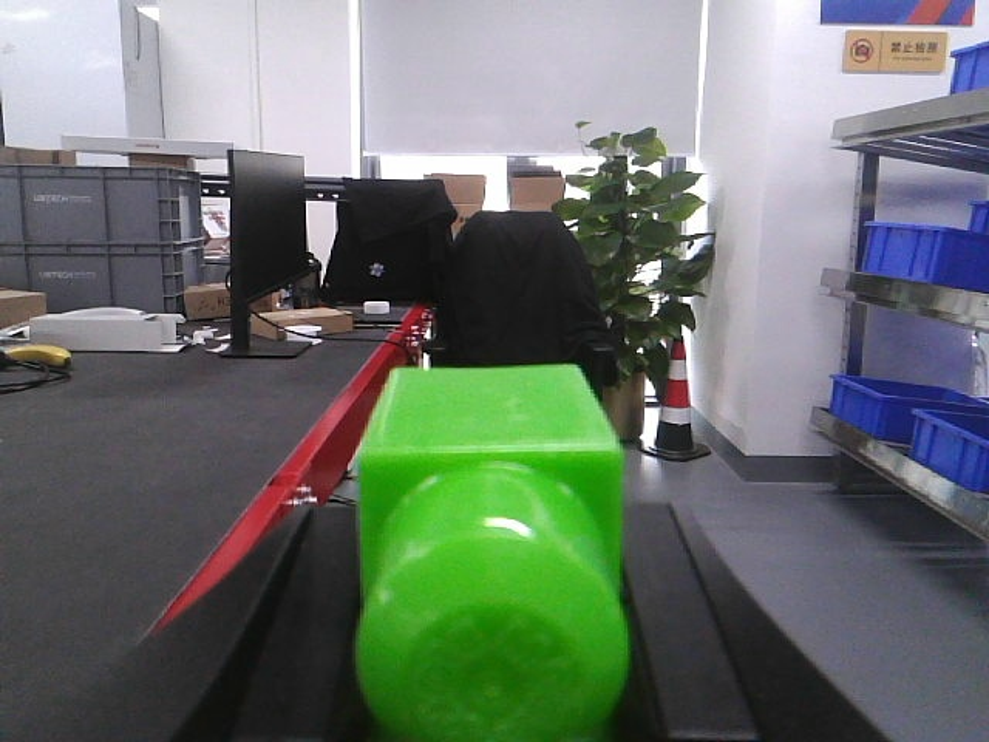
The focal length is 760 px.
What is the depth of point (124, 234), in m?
2.119
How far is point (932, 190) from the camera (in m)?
2.728
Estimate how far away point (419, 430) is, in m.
0.095
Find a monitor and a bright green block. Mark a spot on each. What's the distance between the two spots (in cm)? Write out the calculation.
Monitor: at (269, 248), depth ≈ 167.7 cm
Bright green block: at (492, 637), depth ≈ 7.7 cm
Difference in the image plane ≈ 51.0 cm
Depth difference = 167.7 − 7.7 = 160.0 cm
Total distance = √(difference in the image plane² + depth difference²) = √(51.0² + 160.0²) = 167.9 cm
